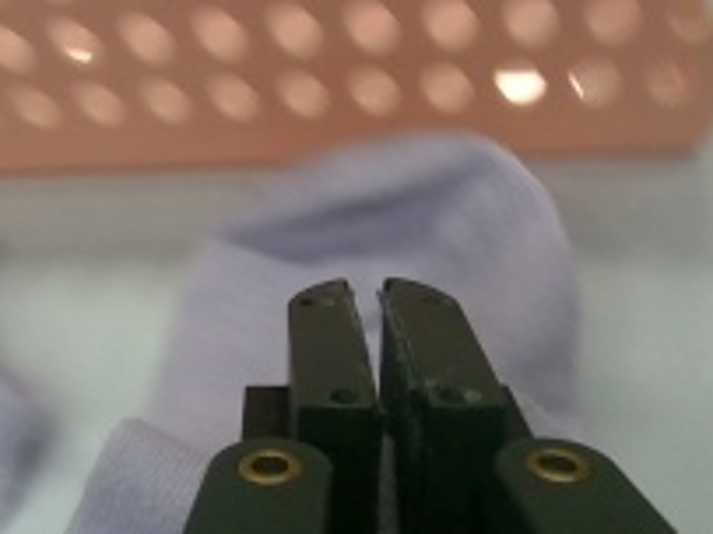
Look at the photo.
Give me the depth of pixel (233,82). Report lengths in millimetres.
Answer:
161 millimetres
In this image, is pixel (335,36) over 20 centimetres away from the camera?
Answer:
no
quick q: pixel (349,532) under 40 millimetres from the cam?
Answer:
no
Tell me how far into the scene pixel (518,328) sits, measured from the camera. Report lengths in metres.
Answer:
0.121 metres
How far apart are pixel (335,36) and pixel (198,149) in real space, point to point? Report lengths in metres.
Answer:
0.044 metres
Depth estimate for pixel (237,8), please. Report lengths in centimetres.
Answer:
14.8 centimetres
